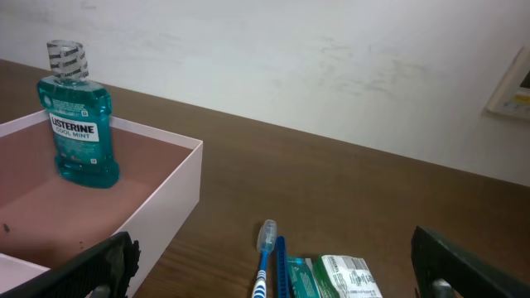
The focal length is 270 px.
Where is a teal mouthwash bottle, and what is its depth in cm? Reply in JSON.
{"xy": [74, 98], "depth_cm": 28.4}
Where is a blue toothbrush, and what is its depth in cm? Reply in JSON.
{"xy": [267, 232], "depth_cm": 31.0}
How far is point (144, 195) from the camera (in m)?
0.353
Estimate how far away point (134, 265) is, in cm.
9.4
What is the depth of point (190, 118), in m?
0.588
